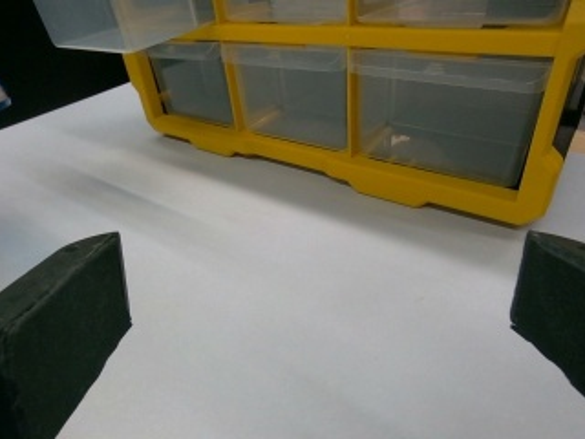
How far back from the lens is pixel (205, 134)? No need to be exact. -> 39 cm.
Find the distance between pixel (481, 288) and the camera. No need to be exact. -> 22 cm or so.
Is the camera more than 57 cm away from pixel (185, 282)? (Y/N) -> N
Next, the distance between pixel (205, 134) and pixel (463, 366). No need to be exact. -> I'd say 31 cm.
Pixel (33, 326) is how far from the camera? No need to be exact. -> About 6 cm from the camera.
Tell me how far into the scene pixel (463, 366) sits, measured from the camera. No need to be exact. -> Somewhere near 18 cm.
